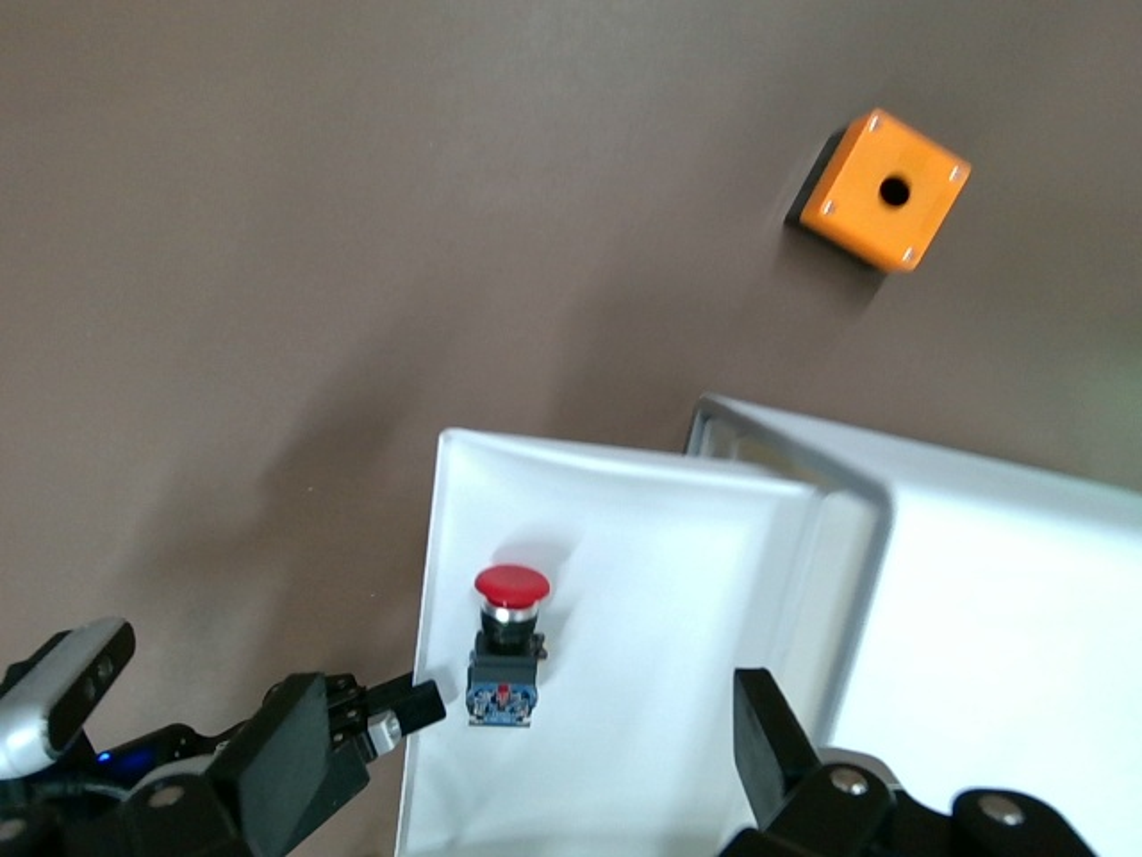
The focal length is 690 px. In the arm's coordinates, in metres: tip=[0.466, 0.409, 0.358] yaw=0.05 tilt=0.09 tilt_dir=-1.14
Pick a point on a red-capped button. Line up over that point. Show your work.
Red-capped button: pixel (518, 588)
Going straight down, the gripper lands at: (536, 484)
Offset right in the picture: about -0.009 m
Offset up in the picture: about -0.050 m
Picture right, in the arm's axes = (cos(yaw), sin(yaw)) = (cos(0.05), sin(0.05)) = (0.999, 0.050)
Picture up, in the arm's axes = (-sin(yaw), cos(yaw)) = (-0.050, 0.999)
Move = offset right * picture right + offset up * picture up = -0.009 * (0.999, 0.050) + (-0.050) * (-0.050, 0.999) = (-0.006, -0.050) m
Goal = tip + move = (0.466, 0.409) + (-0.006, -0.050) = (0.460, 0.359) m
Length of the move = sqrt((-0.006)^2 + (-0.050)^2) = 0.050 m
Lined up before moving (within 0.02 m)? 0.050 >= 0.02, so no
